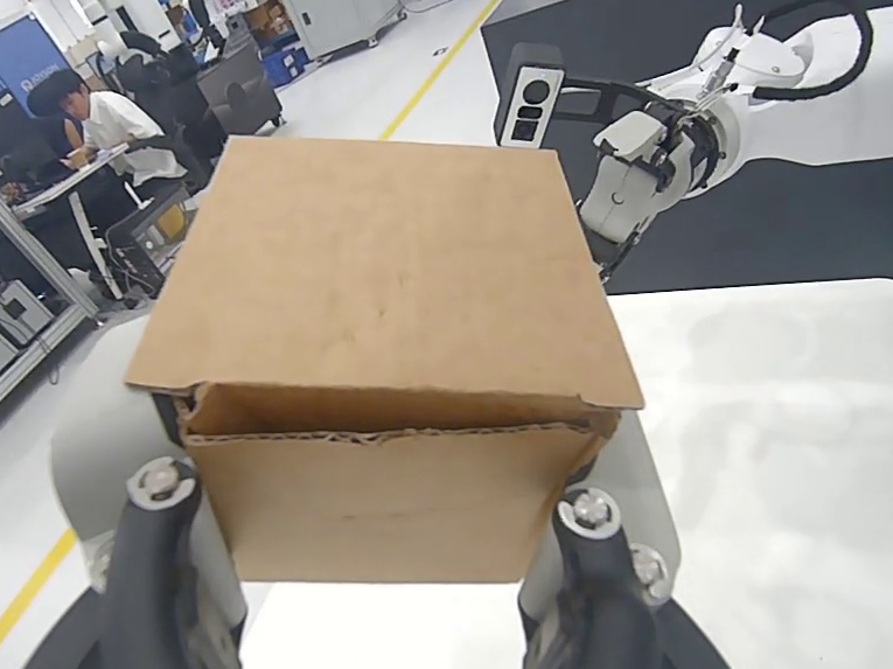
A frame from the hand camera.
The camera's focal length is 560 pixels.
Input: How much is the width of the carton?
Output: Around 3.4 inches
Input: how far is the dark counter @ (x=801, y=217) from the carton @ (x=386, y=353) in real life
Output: Around 51.8 inches
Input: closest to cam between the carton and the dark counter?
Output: The carton
